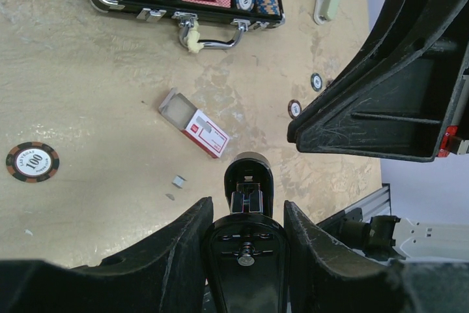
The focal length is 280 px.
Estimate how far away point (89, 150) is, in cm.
30.4
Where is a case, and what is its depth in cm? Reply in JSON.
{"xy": [252, 14], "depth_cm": 42.4}
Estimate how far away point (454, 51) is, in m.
0.141
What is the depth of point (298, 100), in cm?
56.5
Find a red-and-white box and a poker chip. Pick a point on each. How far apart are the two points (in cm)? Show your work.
Red-and-white box: at (179, 111), depth ≈ 36.7 cm
Poker chip: at (32, 158), depth ≈ 26.7 cm
Gap across the image ≈ 12.9 cm
Depth gap = 36.7 - 26.7 = 10.0 cm
Distance = √(gap across the image² + depth gap²) = √(12.9² + 10.0²) = 16.3 cm
